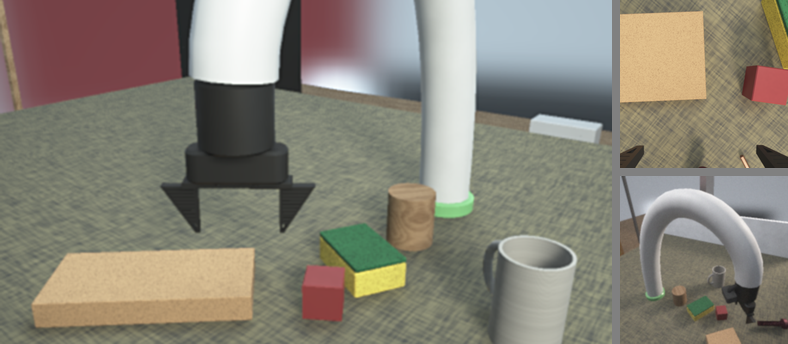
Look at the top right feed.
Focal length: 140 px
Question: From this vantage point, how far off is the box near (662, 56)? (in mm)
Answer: Looks like 169 mm.

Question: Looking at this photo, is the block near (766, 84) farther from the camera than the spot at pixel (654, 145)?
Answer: No

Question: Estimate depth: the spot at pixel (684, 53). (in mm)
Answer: Roughly 169 mm.

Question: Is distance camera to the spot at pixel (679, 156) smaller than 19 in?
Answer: Yes

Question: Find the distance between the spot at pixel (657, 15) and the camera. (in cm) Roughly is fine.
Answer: It's 16 cm away.

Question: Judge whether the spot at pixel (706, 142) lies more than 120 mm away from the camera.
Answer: Yes

